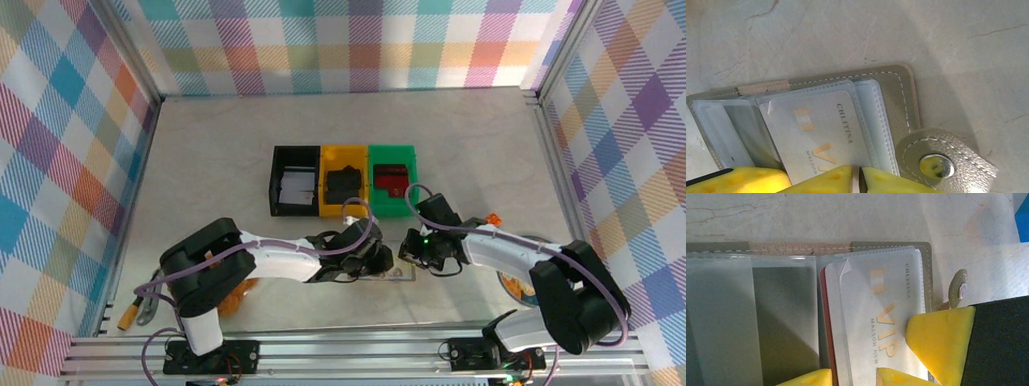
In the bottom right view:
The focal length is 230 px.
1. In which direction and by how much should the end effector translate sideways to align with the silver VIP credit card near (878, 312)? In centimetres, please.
1.1 cm to the right
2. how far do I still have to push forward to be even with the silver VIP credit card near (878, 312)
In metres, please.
0.022 m
